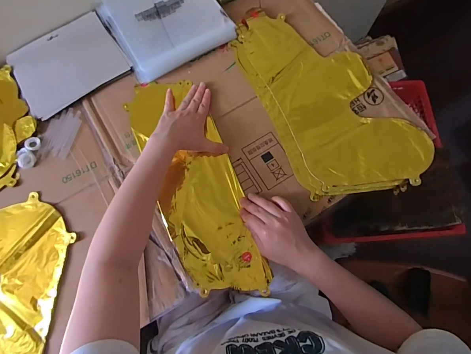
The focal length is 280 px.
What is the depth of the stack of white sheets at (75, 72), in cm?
54.9
